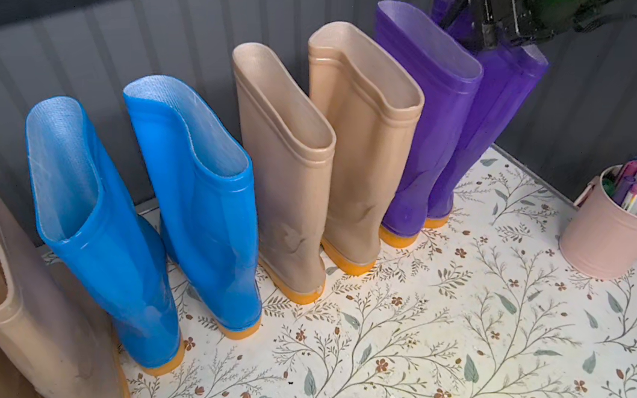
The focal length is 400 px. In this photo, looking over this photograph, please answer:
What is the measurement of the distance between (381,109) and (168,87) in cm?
19.2

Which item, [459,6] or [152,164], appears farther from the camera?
[459,6]

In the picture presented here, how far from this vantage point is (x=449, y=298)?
0.544m

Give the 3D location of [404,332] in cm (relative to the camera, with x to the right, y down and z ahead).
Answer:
(11.0, 16.2, 50.8)

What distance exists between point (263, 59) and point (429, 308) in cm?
35.4

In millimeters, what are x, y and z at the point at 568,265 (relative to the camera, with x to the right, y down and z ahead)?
(356, 92, 585)

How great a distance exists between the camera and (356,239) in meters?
0.519

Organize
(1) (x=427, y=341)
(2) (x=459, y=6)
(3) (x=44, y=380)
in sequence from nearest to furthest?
1. (3) (x=44, y=380)
2. (2) (x=459, y=6)
3. (1) (x=427, y=341)

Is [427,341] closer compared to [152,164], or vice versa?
[152,164]

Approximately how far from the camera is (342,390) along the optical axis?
457 millimetres

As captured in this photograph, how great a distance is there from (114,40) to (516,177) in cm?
63.6

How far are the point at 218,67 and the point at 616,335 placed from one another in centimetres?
64.2

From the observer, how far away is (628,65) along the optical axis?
0.591 m

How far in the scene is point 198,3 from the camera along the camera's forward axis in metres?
0.559

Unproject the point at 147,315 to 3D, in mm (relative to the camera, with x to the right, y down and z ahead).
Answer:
(-166, 107, 375)

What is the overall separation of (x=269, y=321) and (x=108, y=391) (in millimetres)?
199

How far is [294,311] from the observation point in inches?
20.71

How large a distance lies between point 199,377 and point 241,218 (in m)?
0.240

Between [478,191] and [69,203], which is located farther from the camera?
[478,191]

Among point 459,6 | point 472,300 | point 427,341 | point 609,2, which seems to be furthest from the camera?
point 472,300

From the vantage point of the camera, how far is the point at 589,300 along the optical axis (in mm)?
547

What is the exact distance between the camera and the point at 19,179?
0.546 m

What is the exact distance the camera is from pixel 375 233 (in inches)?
20.16
